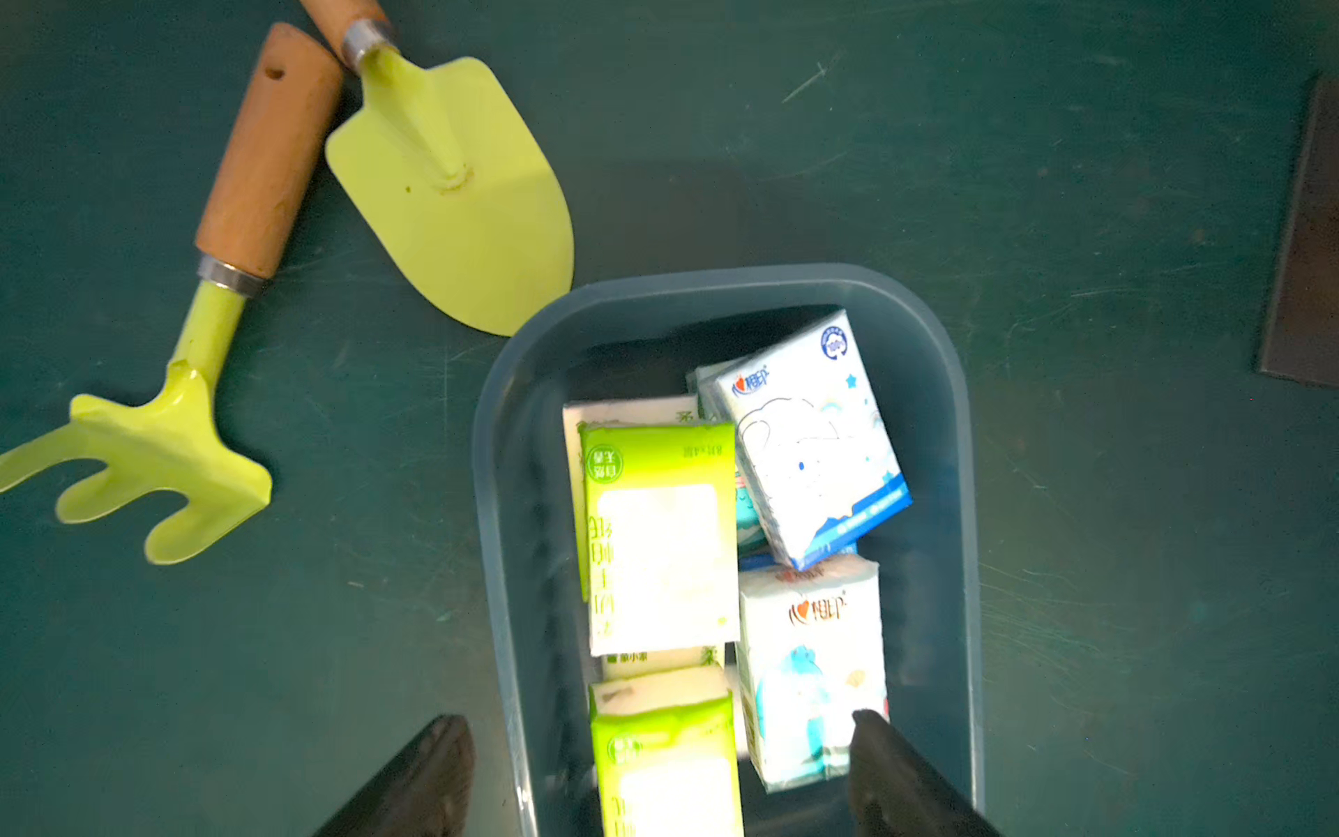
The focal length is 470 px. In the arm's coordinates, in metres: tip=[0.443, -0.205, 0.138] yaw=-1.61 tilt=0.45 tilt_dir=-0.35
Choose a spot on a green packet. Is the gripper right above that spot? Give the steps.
Green packet: at (660, 536)
Spot straight below the gripper: (633, 591)
Error right in the picture ≈ 0.009 m
Error up in the picture ≈ 0.018 m
Picture right, in the arm's axes = (cos(yaw), sin(yaw)) = (cos(-1.61), sin(-1.61)) = (-0.039, -0.999)
Picture up, in the arm's axes = (-sin(yaw), cos(yaw)) = (0.999, -0.039)
Move = error right · picture right + error up · picture up = 0.009 · (-0.039, -0.999) + 0.018 · (0.999, -0.039) = (0.018, -0.010) m
New position = tip + move = (0.443, -0.205) + (0.018, -0.010) = (0.461, -0.215) m
Distance to move = √(0.018² + (-0.010)²) = 0.021 m
Lined up (within 0.02 m)? 0.021 ≥ 0.02, so no
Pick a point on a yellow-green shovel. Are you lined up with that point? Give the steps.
Yellow-green shovel: at (448, 196)
Spot straight below the gripper: (633, 591)
Error right in the picture ≈ -0.068 m
Error up in the picture ≈ 0.136 m
Picture right, in the arm's axes = (cos(yaw), sin(yaw)) = (cos(-1.61), sin(-1.61)) = (-0.039, -0.999)
Picture up, in the arm's axes = (-sin(yaw), cos(yaw)) = (0.999, -0.039)
Move = error right · picture right + error up · picture up = -0.068 · (-0.039, -0.999) + 0.136 · (0.999, -0.039) = (0.139, 0.063) m
New position = tip + move = (0.443, -0.205) + (0.139, 0.063) = (0.582, -0.142) m
Distance to move = √(0.139² + 0.063²) = 0.153 m
Lined up (within 0.02 m)? 0.153 ≥ 0.02, so no
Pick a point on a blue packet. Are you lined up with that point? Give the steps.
Blue packet: at (811, 667)
Spot straight below the gripper: (633, 591)
Error right in the picture ≈ 0.065 m
Error up in the picture ≈ -0.029 m
Picture right, in the arm's axes = (cos(yaw), sin(yaw)) = (cos(-1.61), sin(-1.61)) = (-0.039, -0.999)
Picture up, in the arm's axes = (-sin(yaw), cos(yaw)) = (0.999, -0.039)
Move = error right · picture right + error up · picture up = 0.065 · (-0.039, -0.999) + (-0.029) · (0.999, -0.039) = (-0.032, -0.064) m
New position = tip + move = (0.443, -0.205) + (-0.032, -0.064) = (0.411, -0.269) m
Distance to move = √((-0.032)² + (-0.064)²) = 0.072 m
Lined up (within 0.02 m)? 0.072 ≥ 0.02, so no
